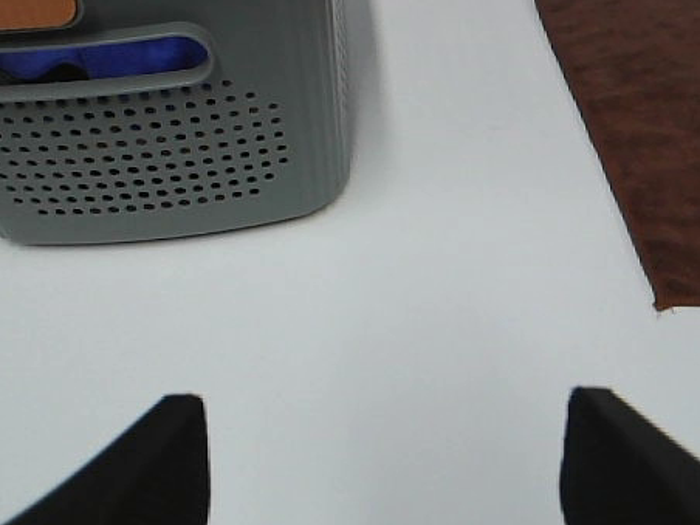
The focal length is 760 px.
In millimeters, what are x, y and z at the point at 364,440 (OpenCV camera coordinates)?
(8, 90, 387)

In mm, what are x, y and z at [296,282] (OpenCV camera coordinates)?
(-32, 12, 455)

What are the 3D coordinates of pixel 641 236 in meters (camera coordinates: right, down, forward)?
(0.175, -0.016, 0.453)

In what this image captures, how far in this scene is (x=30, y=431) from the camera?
0.409 metres

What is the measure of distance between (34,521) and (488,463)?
1.035ft

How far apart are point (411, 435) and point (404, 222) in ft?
0.474

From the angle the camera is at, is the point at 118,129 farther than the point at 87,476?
Yes

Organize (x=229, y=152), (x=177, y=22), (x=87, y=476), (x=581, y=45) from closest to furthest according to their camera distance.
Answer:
(x=87, y=476), (x=177, y=22), (x=229, y=152), (x=581, y=45)

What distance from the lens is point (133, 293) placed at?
18.14 inches

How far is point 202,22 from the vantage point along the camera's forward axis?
0.363 m

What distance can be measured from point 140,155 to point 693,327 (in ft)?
1.037

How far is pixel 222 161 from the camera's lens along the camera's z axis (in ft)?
1.419

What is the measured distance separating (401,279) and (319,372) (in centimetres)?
7.6

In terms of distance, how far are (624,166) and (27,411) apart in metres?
0.383

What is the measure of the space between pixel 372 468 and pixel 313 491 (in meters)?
0.030

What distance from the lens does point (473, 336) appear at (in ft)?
1.379

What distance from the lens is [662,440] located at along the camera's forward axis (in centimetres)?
9.9

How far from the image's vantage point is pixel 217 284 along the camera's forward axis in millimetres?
459

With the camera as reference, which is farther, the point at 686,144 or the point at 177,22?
the point at 686,144

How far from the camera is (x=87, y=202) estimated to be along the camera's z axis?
0.452 meters

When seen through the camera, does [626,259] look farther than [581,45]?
No

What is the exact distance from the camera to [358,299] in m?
0.443

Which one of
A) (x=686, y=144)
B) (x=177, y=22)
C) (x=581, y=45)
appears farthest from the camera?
(x=581, y=45)
